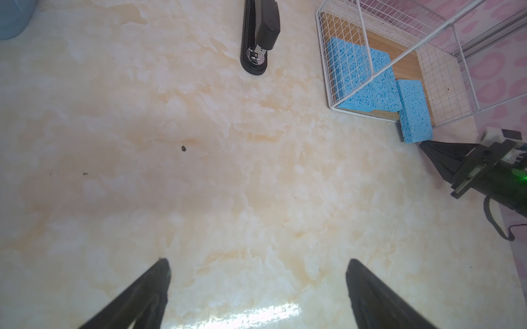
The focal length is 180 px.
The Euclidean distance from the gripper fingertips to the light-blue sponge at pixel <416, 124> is 17 in.
